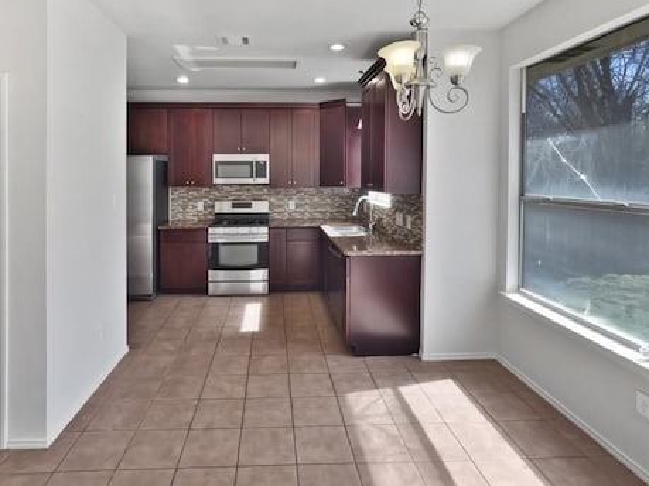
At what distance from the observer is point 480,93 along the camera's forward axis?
414cm

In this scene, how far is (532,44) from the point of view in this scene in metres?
3.65

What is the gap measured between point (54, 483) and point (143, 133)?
197 inches

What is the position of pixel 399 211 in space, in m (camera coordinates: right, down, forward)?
(0.72, -0.31, 5.17)

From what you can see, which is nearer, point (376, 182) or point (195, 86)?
point (376, 182)

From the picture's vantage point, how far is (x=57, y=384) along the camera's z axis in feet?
9.34

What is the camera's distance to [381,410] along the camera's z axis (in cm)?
330

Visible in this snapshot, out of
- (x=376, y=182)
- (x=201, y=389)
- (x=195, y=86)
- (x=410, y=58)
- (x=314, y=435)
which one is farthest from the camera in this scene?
(x=195, y=86)

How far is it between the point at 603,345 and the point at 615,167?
3.14 feet

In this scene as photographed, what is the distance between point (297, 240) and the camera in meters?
6.74

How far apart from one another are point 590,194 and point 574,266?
1.53 feet

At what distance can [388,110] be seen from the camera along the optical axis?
4.34 metres

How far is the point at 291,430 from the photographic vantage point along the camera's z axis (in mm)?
2997

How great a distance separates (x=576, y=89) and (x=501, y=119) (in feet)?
2.78

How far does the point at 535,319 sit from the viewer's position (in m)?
3.67

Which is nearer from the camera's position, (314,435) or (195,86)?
(314,435)

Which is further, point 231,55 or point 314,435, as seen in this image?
point 231,55

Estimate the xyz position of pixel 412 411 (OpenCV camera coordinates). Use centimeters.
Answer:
(53, 105, 329)

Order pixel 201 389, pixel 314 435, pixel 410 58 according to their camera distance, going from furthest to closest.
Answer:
pixel 201 389, pixel 314 435, pixel 410 58

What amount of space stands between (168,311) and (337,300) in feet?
6.54

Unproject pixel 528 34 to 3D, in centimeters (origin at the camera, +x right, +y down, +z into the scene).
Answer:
(139, -143, 370)

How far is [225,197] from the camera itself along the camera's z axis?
7.03 meters

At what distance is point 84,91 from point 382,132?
2407mm
